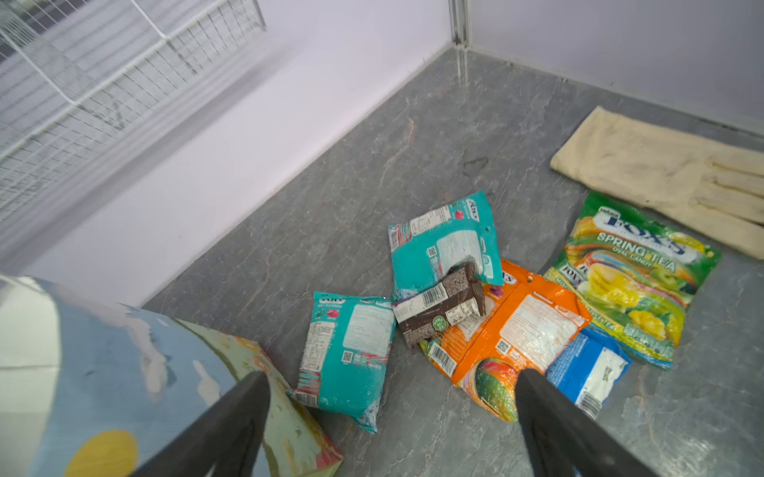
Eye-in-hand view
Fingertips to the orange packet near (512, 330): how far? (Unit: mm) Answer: roughly 244 mm
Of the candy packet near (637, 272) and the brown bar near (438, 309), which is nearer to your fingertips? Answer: the brown bar
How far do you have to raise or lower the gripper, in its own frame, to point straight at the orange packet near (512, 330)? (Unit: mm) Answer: 129 mm down
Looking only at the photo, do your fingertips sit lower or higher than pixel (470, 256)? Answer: lower
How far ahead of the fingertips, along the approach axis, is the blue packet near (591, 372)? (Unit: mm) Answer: roughly 121 mm
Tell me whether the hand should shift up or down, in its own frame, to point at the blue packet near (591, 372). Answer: down
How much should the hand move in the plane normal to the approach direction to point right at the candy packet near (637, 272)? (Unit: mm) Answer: 268 mm right and 74 mm down
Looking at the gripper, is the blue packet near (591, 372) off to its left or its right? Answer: right
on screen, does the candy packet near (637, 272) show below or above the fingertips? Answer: above
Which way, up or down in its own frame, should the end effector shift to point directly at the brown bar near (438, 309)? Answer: down
